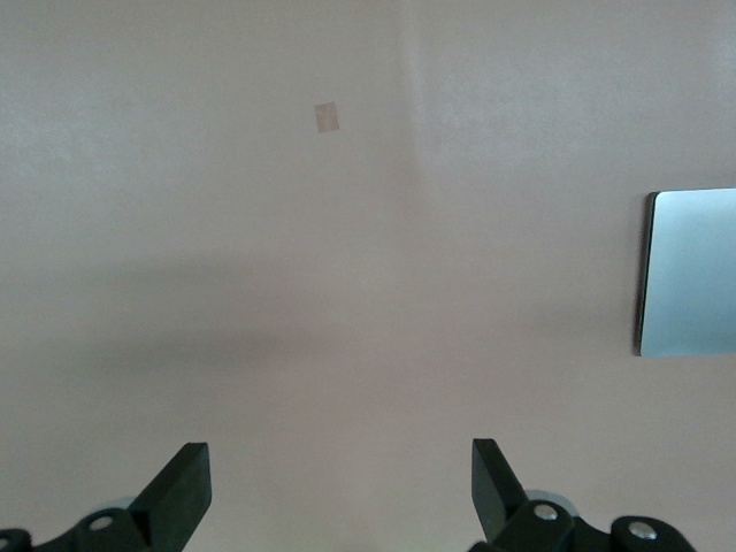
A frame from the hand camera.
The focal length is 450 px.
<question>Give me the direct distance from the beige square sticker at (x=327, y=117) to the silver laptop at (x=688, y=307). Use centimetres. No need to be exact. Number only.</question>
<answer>50</answer>
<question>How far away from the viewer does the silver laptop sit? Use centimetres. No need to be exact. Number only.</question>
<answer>56</answer>
